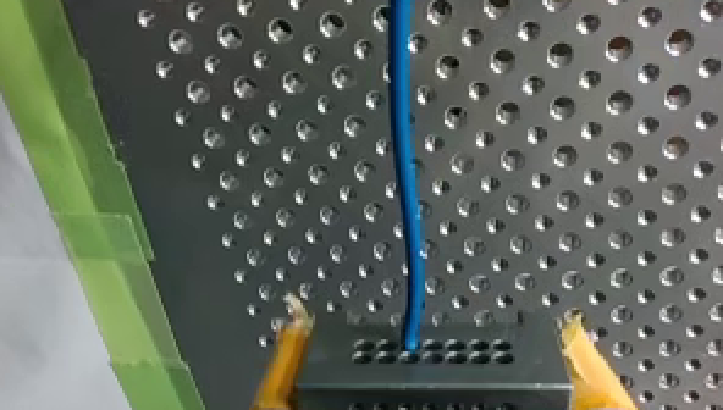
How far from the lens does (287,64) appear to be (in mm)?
285

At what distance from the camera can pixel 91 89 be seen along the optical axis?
0.309m

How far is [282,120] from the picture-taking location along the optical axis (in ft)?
0.979

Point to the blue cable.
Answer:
(406, 164)

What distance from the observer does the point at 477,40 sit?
0.267 m

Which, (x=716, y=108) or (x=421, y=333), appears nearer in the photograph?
(x=421, y=333)

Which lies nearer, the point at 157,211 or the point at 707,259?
the point at 707,259

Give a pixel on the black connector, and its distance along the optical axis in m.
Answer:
(433,379), 0.109 m

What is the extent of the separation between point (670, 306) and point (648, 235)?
39mm

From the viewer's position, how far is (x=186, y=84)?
299mm

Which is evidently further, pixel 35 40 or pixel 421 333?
pixel 35 40

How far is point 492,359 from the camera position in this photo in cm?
11.3

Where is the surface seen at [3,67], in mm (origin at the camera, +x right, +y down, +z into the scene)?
(-143, -55, 313)

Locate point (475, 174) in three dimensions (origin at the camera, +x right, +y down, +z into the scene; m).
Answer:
(0.045, -0.012, 0.292)

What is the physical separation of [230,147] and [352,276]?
78mm

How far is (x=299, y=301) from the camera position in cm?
34.5

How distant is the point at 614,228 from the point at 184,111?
0.181 metres

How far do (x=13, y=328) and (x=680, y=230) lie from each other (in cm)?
33.7

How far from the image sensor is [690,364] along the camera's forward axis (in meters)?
0.321
